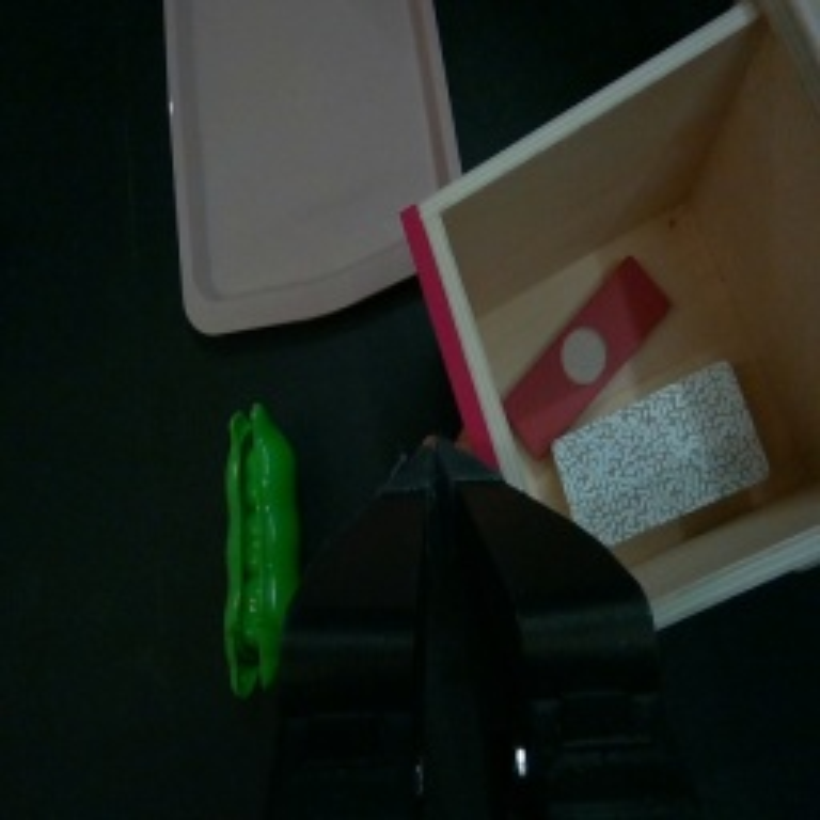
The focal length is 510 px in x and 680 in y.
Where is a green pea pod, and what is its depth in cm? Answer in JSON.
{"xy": [261, 475], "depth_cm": 20.6}
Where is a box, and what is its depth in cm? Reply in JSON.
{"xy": [703, 164], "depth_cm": 20.1}
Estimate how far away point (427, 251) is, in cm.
15.5
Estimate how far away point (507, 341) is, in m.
0.227
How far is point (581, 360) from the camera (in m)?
0.217
